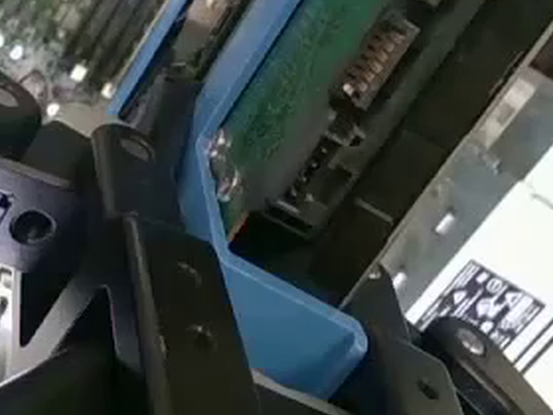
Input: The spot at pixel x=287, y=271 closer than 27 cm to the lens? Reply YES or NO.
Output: YES
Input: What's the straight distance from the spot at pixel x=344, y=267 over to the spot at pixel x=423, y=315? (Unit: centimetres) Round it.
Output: 28
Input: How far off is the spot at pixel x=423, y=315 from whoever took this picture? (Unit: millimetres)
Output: 388
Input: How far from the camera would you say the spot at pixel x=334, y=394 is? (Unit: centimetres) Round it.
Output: 11
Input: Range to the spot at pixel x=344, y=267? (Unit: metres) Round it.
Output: 0.12
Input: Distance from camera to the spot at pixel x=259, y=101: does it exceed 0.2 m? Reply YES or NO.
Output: NO
